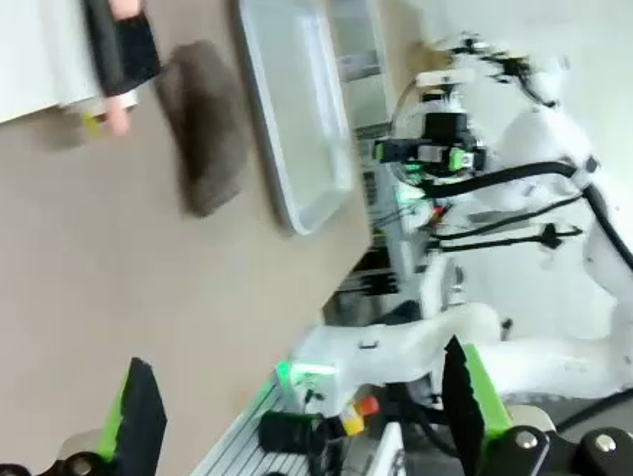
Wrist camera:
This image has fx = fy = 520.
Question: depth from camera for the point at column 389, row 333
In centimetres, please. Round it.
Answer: 99

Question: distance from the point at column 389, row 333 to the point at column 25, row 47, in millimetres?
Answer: 842

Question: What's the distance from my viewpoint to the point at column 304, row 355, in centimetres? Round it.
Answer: 101

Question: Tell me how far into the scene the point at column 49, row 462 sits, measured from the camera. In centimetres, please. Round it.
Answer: 32

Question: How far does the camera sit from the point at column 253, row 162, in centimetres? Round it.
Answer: 67

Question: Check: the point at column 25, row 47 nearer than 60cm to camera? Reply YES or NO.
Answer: YES

